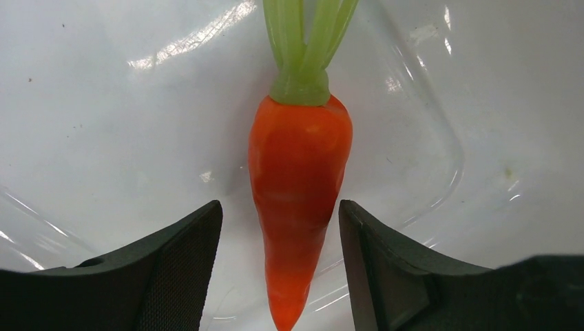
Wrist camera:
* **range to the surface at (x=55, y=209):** 16 centimetres.
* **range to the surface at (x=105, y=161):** 15 centimetres.
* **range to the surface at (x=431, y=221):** 17 centimetres.
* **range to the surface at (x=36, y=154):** 15 centimetres.
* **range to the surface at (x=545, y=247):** 18 centimetres.
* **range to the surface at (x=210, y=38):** 12 centimetres.
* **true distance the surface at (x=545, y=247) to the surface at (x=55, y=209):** 29 centimetres.
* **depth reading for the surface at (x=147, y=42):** 12 centimetres.
